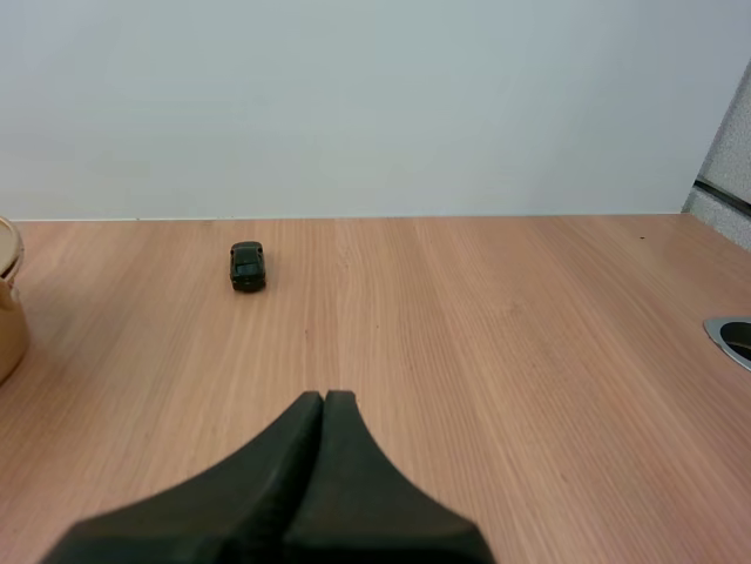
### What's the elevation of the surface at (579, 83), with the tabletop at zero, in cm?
about 13.9 cm

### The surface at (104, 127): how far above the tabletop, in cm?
about 9.4 cm

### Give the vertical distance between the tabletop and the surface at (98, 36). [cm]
about 16.8 cm

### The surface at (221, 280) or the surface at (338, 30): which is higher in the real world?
the surface at (338, 30)

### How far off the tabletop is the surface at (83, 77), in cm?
about 13.6 cm

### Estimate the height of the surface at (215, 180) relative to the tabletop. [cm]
about 4.2 cm

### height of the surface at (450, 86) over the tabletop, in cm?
about 13.4 cm

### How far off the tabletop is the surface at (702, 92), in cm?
about 13.3 cm

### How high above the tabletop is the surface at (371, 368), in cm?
about 0.0 cm

